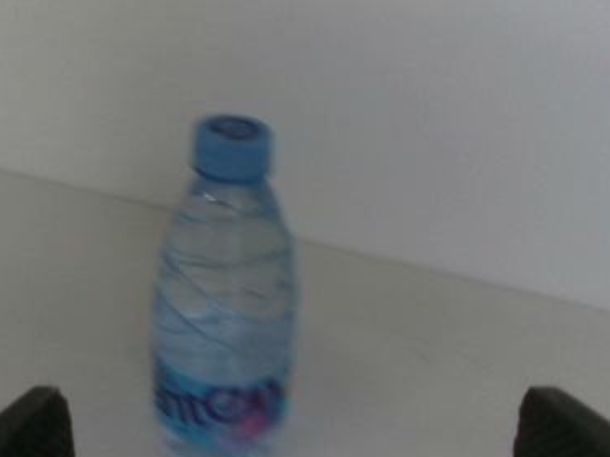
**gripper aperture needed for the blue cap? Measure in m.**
0.030 m

